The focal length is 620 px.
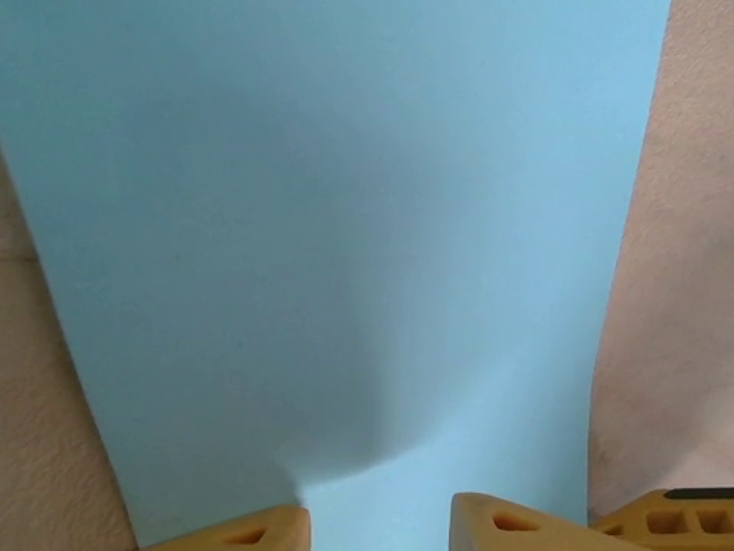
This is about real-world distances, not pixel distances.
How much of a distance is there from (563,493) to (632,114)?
9.3 centimetres

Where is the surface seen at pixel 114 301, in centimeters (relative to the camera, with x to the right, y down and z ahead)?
(-2.5, 0.3, 6.0)

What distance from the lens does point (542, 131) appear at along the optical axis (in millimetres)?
93

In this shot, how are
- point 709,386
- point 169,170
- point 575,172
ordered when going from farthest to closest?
point 709,386, point 575,172, point 169,170

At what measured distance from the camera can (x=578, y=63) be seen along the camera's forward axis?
0.092 metres

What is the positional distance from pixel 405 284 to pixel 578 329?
0.055 m

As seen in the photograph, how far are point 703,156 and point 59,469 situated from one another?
133mm

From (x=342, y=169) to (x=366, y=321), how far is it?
2.3 cm

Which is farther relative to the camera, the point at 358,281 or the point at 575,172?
the point at 575,172

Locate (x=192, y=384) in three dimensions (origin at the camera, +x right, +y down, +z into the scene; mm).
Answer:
(-20, 13, 70)

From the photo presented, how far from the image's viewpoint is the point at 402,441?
10.0 centimetres

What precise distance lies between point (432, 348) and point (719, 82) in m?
0.083

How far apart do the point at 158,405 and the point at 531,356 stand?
73 mm

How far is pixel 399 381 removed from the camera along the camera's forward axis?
94mm

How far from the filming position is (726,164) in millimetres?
141

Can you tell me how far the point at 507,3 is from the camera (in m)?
0.079

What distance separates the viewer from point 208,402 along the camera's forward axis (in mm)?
72

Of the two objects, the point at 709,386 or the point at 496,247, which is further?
the point at 709,386

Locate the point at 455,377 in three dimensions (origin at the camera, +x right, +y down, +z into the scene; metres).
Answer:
(0.015, 0.017, 0.103)

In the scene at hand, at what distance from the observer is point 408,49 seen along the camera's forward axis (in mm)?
72

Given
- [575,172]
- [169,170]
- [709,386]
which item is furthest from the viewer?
[709,386]

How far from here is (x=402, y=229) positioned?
82 mm

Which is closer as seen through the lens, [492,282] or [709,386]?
[492,282]
